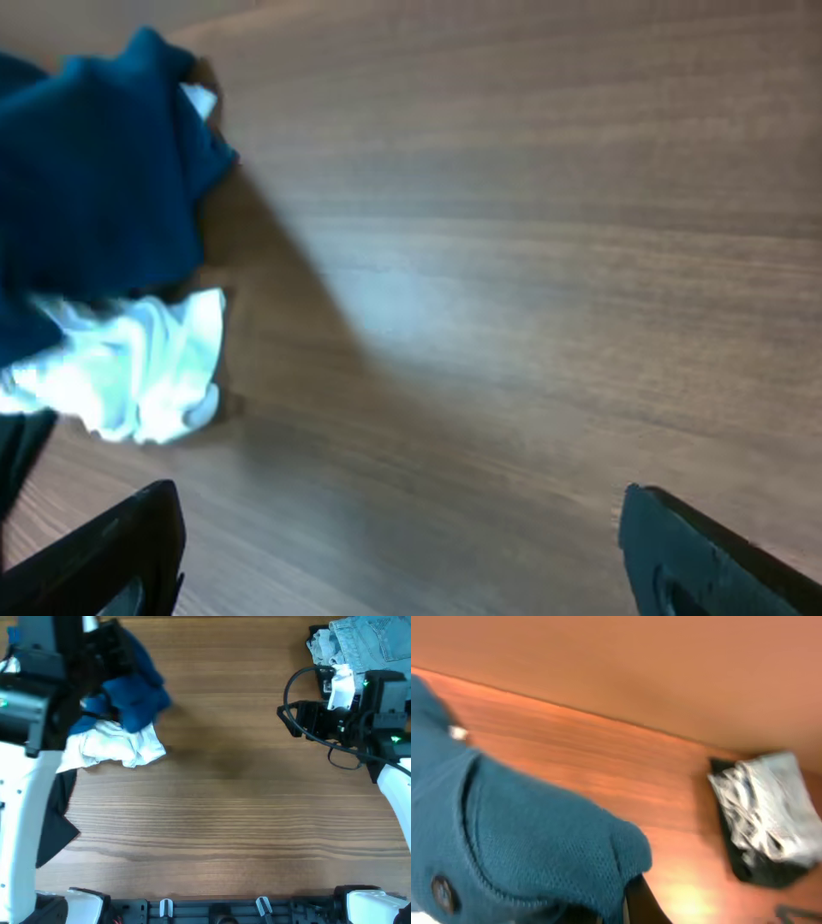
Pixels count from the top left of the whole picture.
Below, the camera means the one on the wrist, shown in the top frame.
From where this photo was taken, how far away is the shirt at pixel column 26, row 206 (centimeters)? 36.0 centimeters
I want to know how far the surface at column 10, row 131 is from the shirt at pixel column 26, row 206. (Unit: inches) 2.0 inches
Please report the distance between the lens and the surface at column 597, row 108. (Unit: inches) 13.0 inches
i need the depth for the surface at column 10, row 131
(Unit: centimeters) 35.9 centimeters
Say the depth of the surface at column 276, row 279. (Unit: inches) 16.5 inches
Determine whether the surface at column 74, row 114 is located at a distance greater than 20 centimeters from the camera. yes
